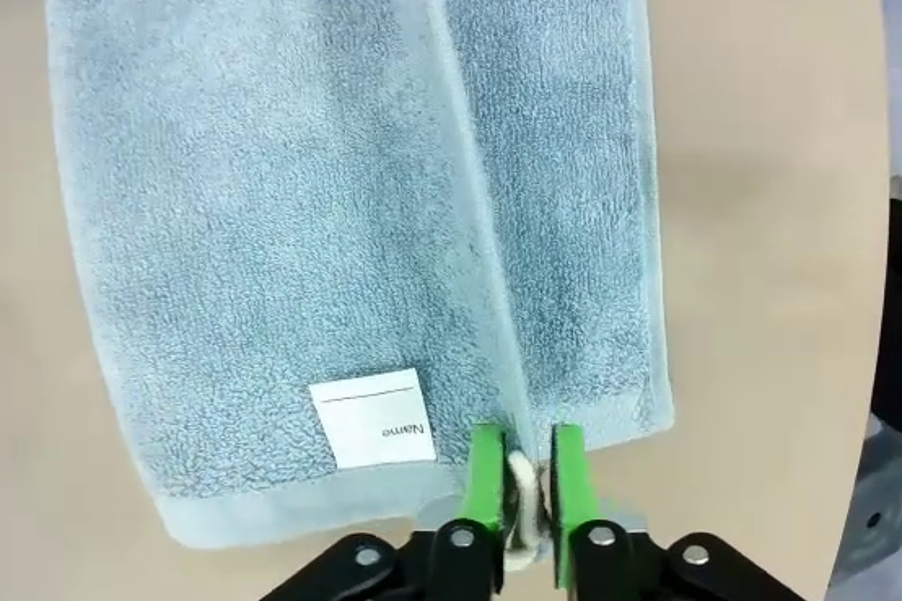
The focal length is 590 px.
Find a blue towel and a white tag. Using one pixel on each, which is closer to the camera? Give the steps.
Blue towel: at (355, 140), depth ≈ 15.9 cm
White tag: at (373, 416), depth ≈ 18.4 cm
Depths: 15.9 < 18.4
Closer to the camera: blue towel
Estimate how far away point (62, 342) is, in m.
0.162
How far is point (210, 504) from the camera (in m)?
0.186
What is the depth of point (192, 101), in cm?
14.8
